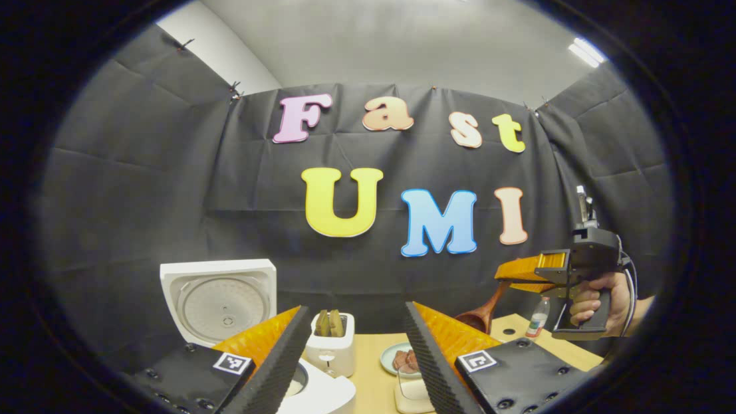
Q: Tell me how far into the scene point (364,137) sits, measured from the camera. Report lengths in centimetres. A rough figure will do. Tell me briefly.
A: Point (364,137) sits about 98 cm away.
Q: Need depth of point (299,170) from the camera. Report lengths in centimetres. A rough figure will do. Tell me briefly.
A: About 95 cm.
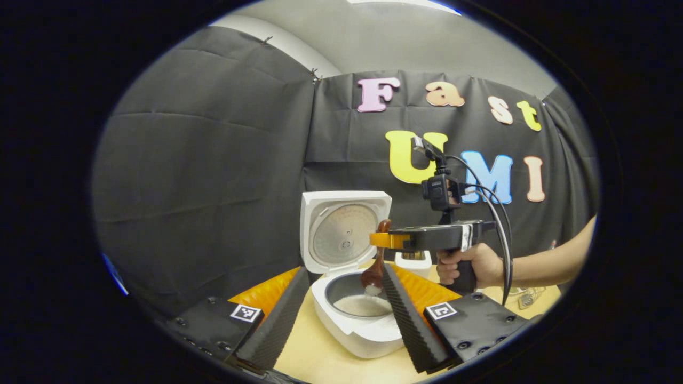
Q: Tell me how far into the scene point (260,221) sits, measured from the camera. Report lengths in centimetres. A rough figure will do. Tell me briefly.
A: Point (260,221) sits about 83 cm away.
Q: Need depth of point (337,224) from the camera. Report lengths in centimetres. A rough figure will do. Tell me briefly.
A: About 43 cm.
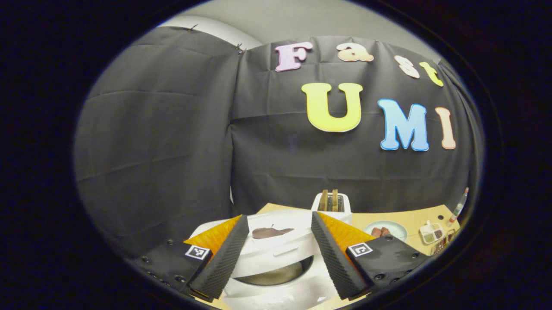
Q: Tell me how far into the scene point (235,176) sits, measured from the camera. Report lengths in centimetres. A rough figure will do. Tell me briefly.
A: Point (235,176) sits about 99 cm away.
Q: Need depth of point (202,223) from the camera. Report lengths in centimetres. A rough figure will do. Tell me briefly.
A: About 73 cm.
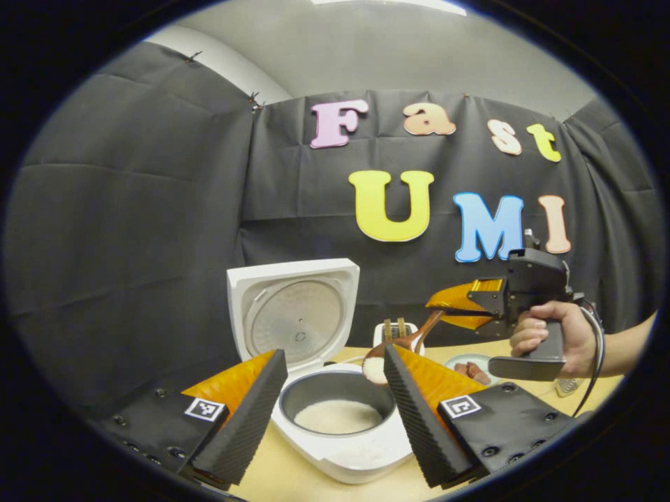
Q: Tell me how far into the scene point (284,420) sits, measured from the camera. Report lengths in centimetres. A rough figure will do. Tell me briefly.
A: Point (284,420) sits about 28 cm away.
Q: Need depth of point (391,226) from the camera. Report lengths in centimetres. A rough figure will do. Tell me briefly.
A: About 89 cm.
